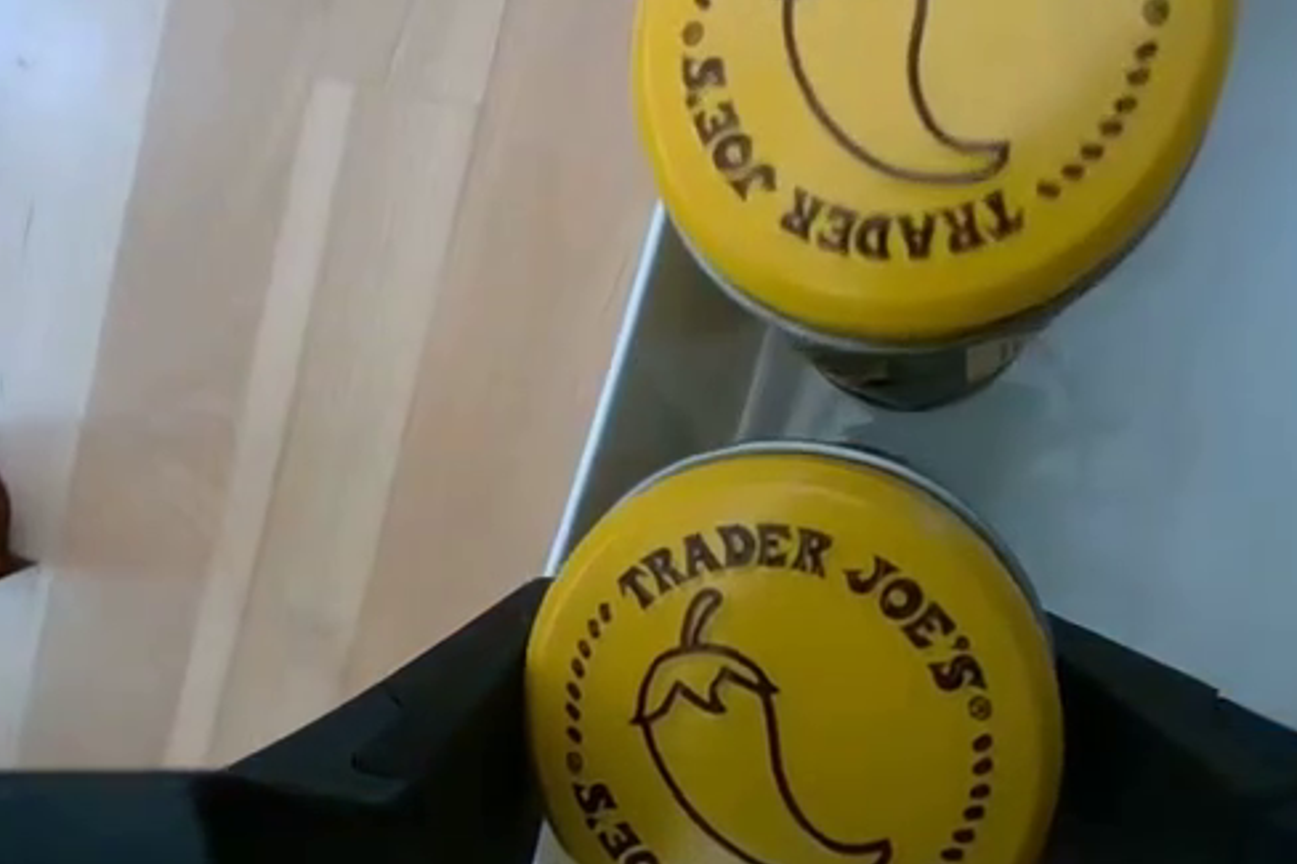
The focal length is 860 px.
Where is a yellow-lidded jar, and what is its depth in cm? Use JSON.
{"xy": [923, 142], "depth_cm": 6.8}
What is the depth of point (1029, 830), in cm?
7.0
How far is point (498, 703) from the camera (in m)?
0.076
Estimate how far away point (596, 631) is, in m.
0.076
